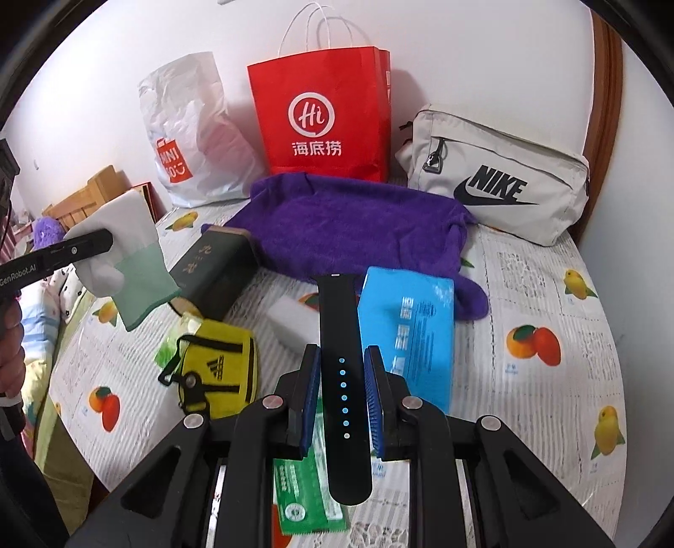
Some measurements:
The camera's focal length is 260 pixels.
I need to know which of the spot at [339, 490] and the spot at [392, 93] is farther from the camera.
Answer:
spot at [392, 93]
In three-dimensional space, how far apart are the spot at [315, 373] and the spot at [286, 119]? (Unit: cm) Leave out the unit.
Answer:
44.8
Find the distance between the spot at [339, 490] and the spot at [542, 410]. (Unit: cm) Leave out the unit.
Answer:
23.3
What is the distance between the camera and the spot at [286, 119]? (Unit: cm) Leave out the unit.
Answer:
38.4
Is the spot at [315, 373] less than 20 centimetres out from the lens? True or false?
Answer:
true
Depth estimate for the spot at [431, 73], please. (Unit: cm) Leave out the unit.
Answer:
35.5
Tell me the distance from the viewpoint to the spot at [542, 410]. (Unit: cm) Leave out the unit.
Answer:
18.5
